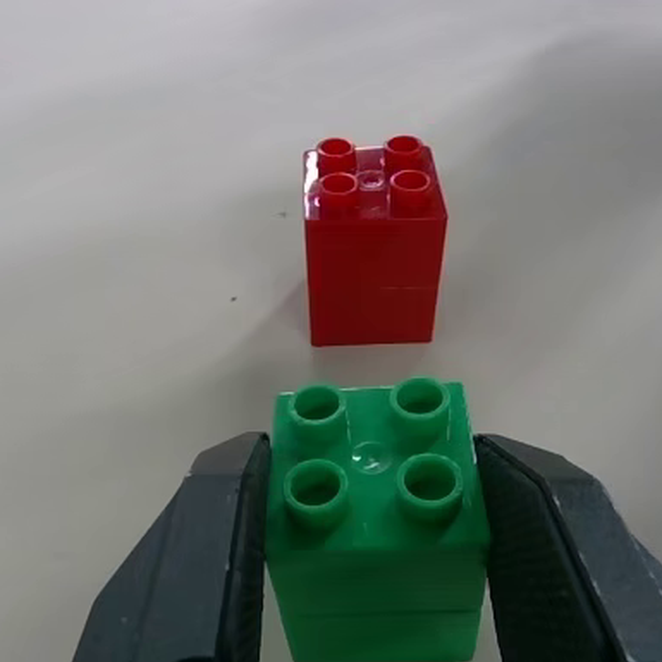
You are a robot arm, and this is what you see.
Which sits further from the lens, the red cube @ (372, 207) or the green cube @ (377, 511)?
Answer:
The red cube is deeper.
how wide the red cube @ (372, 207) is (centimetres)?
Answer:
3.0cm or so.
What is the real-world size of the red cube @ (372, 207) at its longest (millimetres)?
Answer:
It measures roughly 47mm.
